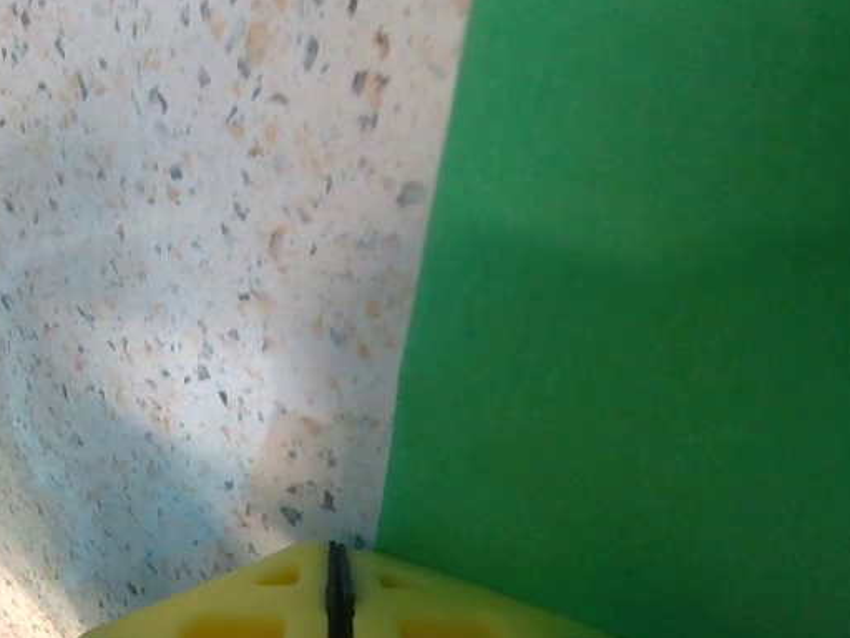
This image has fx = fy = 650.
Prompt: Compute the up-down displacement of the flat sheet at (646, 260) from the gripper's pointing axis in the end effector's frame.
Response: 5.3 cm up

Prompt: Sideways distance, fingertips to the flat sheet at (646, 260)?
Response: 2.6 cm to the right

